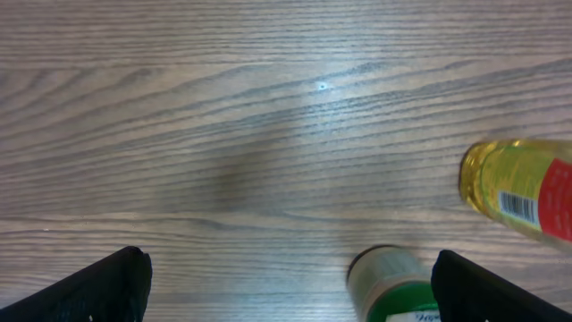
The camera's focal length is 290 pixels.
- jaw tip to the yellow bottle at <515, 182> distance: 17 cm
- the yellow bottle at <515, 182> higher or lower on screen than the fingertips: higher
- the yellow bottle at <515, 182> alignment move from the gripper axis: right by 15 cm, down by 2 cm
